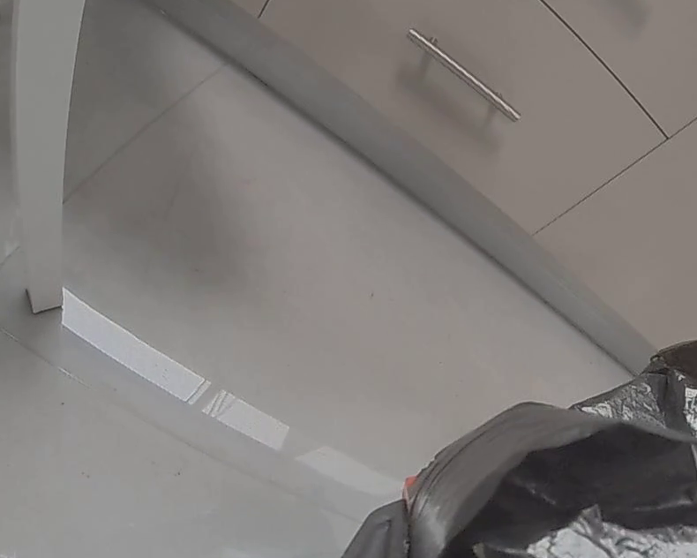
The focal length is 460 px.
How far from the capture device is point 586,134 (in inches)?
18.64

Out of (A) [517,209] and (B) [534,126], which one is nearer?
(B) [534,126]

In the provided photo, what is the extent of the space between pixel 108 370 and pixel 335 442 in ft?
0.704

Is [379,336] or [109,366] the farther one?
[379,336]

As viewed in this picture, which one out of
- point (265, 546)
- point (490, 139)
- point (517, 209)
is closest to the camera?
point (265, 546)

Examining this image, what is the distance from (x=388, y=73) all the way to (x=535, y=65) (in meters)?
0.167

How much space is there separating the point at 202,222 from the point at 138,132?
131 mm

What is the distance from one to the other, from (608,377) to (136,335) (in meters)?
0.777

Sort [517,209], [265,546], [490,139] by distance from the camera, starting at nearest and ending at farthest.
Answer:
1. [265,546]
2. [490,139]
3. [517,209]

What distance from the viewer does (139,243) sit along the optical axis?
42.1 cm

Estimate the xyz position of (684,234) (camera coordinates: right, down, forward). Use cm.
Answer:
(44.3, -6.0, 51.0)

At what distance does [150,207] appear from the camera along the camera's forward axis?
44.4cm

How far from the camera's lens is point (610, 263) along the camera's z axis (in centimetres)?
58.5

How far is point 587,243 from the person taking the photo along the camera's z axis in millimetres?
577

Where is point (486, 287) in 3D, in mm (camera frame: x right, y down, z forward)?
(210, 13, 677)

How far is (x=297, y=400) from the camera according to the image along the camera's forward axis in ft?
1.410

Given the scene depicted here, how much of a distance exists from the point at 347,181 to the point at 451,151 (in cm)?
15.1

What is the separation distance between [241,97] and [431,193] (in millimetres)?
308

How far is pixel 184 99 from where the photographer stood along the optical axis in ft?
1.762

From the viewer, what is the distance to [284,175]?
56.4 centimetres

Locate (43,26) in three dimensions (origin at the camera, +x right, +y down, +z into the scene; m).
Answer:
(-0.126, -0.100, 0.154)

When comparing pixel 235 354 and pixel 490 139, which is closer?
pixel 235 354

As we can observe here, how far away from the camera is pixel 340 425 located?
1.445ft
